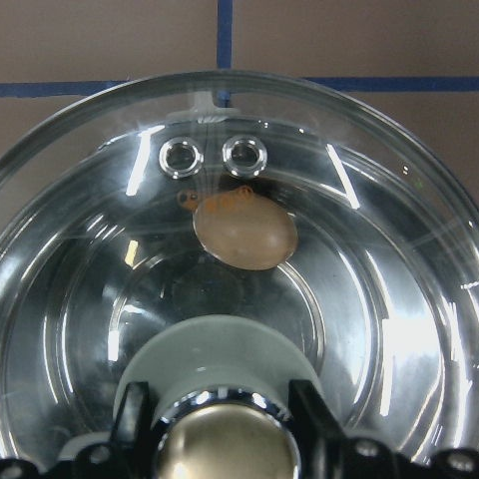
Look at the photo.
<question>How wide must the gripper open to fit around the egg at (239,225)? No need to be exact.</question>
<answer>6 cm</answer>
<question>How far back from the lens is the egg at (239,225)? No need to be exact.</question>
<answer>25 cm</answer>
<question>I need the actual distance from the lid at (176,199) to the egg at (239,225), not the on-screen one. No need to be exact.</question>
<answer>4 cm</answer>
